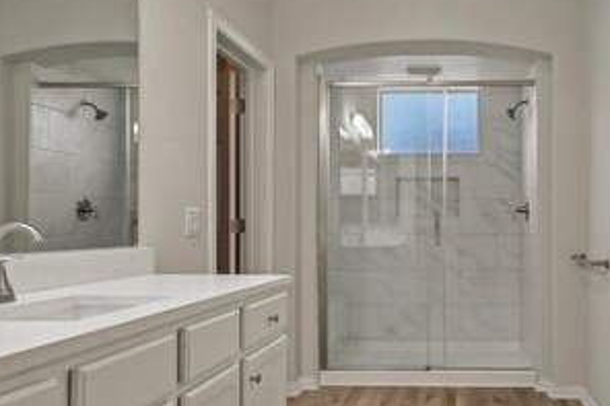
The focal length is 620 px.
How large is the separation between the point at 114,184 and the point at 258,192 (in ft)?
5.33

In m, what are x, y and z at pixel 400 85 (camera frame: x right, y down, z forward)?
(0.68, -0.82, 4.30)

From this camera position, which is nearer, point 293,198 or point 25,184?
point 25,184

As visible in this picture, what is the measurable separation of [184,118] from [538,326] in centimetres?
243

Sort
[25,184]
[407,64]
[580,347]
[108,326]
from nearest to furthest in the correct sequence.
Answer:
[108,326], [25,184], [580,347], [407,64]

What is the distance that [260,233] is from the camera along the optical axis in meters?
3.84

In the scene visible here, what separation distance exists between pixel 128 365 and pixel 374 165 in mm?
3427

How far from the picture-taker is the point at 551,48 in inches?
142

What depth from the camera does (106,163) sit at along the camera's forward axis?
2.22 meters

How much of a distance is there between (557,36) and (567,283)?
152 centimetres

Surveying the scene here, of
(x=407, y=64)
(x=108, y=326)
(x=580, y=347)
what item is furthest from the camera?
(x=407, y=64)

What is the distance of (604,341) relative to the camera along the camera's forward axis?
2893 millimetres

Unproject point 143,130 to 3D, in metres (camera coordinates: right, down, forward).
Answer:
(-0.55, -0.26, 2.42)

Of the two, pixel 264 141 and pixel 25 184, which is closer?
pixel 25 184

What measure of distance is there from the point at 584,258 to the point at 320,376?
1869mm

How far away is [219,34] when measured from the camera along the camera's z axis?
10.6 ft

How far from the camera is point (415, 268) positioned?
4.62 meters

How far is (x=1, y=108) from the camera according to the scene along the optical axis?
1811mm

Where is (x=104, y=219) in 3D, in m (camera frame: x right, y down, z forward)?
(-0.63, 0.06, 2.23)

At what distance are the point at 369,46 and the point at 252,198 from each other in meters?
1.19

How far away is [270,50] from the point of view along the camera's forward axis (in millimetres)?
3983

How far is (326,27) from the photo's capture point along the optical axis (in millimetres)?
3928
